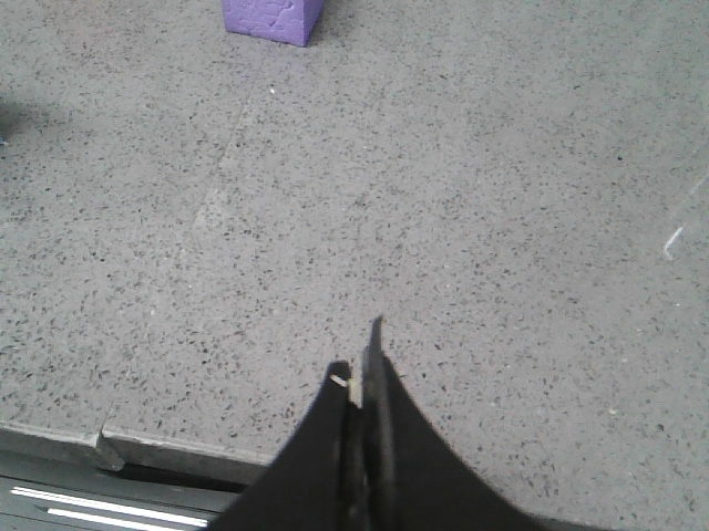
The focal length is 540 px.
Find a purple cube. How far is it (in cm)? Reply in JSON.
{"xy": [284, 21], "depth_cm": 37.9}
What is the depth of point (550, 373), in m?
0.252
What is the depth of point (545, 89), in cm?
38.3
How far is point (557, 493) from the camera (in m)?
0.221
